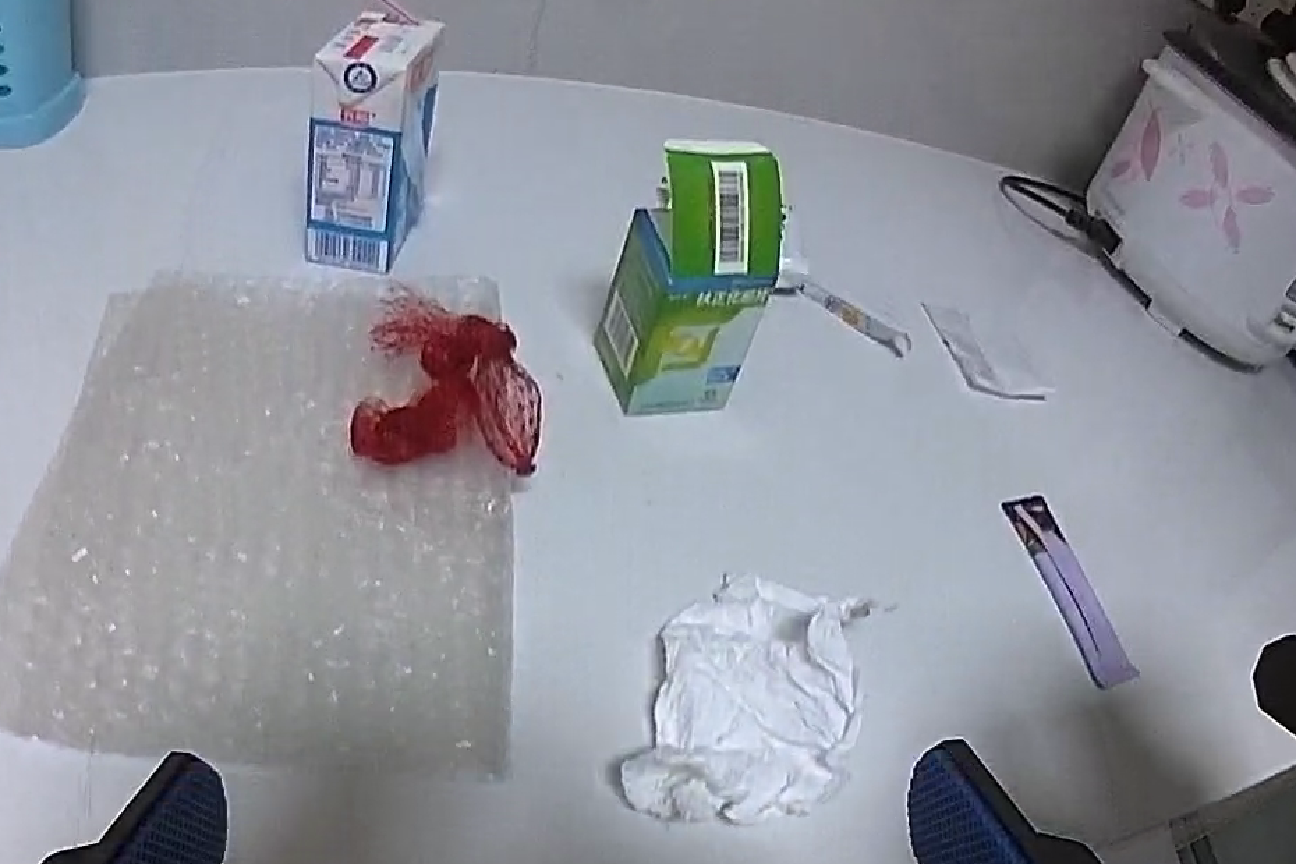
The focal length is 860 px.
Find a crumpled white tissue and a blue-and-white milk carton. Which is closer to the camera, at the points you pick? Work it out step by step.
Crumpled white tissue: at (749, 703), depth: about 26.0 cm
Blue-and-white milk carton: at (372, 145), depth: about 32.5 cm
Compare the depths: 26.0 < 32.5
Closer: crumpled white tissue
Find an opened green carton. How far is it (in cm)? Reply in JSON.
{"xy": [686, 298], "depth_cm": 30.0}
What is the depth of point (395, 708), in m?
0.25
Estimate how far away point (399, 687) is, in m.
0.26
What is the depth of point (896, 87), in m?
0.56
